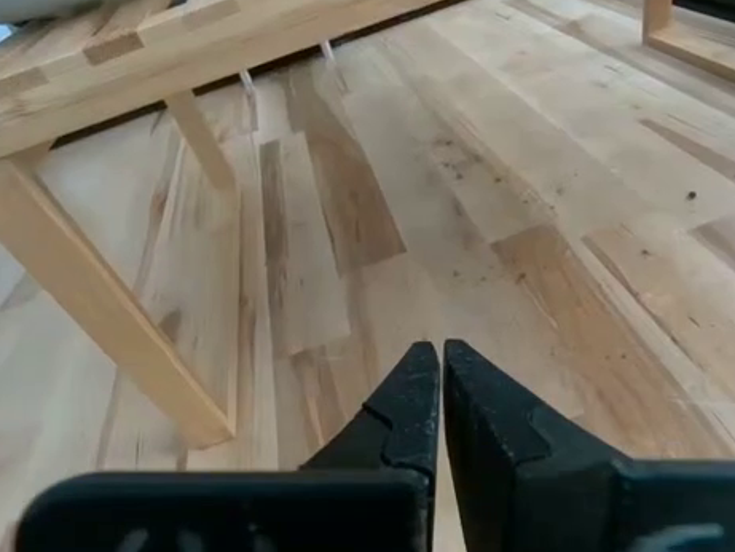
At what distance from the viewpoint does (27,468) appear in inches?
10.53

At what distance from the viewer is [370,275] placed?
0.303 meters

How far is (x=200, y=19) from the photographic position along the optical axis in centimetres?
13.8

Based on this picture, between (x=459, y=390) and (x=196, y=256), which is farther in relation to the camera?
(x=196, y=256)

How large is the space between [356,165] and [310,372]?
0.661ft

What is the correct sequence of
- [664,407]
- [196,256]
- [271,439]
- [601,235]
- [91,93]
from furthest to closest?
[196,256], [601,235], [271,439], [664,407], [91,93]

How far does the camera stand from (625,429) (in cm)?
19.1

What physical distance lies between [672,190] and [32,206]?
299mm

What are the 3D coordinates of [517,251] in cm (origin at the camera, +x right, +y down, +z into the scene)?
(8.3, -1.4, 28.2)

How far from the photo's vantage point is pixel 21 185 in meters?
0.154

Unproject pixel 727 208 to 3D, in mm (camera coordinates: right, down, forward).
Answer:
(188, -35, 259)

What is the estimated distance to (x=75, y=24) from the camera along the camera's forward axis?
0.176 metres

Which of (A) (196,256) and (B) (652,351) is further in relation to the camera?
(A) (196,256)

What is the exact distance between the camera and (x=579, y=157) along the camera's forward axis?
329mm

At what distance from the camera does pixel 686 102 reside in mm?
339

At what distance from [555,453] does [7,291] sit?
1.533 ft

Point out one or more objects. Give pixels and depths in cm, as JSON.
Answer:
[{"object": "tabletop", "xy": [539, 225], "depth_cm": 29.2}]

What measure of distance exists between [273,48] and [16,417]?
0.271 m
